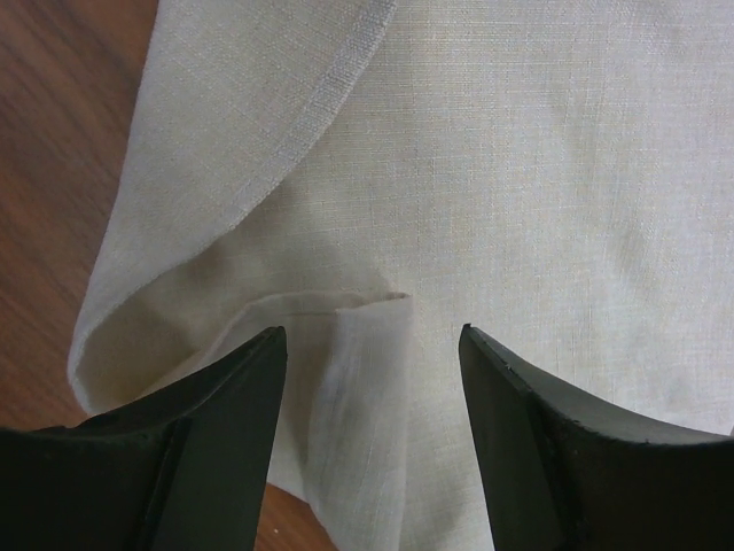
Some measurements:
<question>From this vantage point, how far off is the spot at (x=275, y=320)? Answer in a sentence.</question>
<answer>It's roughly 0.184 m from the lens.</answer>
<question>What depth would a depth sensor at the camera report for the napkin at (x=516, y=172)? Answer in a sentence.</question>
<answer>The napkin at (x=516, y=172) sits about 0.199 m away.</answer>
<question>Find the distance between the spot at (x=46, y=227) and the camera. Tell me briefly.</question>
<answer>Looks like 0.154 m.</answer>
